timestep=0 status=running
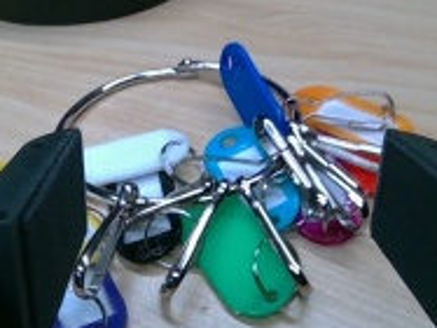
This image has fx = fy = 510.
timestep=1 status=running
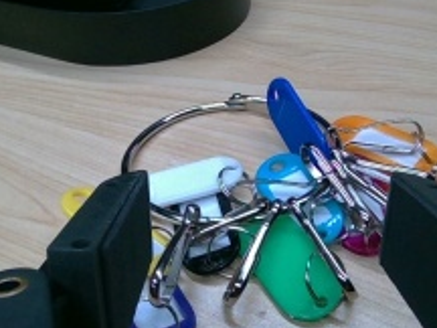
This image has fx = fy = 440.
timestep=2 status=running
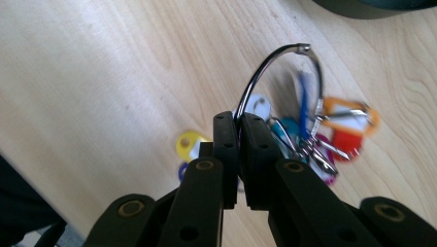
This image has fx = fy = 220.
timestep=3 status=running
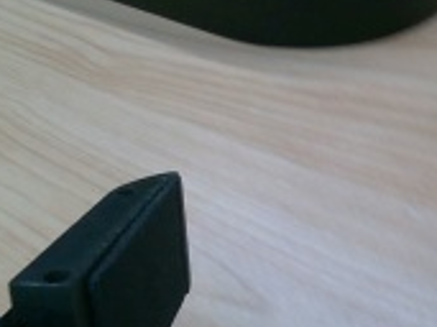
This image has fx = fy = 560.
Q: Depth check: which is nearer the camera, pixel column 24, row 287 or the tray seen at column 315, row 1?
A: pixel column 24, row 287
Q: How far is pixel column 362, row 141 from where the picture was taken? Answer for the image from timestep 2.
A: 18.0 cm
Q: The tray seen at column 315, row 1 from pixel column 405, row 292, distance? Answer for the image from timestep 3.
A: 11.2 cm
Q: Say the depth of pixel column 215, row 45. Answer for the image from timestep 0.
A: 23.3 cm
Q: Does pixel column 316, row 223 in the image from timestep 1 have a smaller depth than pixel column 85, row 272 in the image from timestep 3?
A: no
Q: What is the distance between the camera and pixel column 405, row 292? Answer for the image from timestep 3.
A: 14.2 cm
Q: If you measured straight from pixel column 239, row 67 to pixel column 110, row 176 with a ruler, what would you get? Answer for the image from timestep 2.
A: 12.6 cm
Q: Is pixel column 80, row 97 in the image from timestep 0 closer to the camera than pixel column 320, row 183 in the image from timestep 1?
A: no
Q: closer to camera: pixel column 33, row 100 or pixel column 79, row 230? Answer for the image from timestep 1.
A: pixel column 79, row 230
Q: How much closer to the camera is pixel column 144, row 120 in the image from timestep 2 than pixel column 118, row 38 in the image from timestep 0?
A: 7.6 cm
